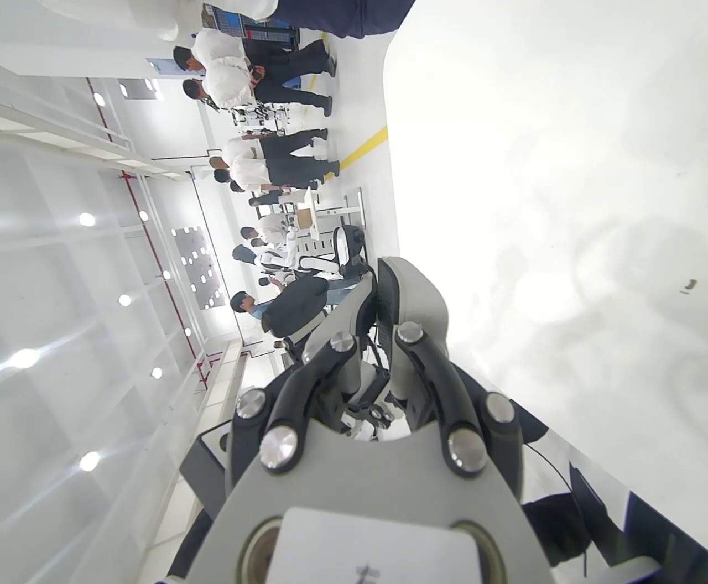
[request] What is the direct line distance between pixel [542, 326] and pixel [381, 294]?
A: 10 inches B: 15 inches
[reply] A
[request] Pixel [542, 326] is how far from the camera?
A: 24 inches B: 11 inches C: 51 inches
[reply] B
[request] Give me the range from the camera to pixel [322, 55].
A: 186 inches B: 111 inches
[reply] B
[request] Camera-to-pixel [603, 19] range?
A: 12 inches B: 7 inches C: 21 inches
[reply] B
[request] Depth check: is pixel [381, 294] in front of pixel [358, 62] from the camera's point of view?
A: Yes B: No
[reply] A
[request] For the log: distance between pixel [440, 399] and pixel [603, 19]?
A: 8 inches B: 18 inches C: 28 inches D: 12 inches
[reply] D
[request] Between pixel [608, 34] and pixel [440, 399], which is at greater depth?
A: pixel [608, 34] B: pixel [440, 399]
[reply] A
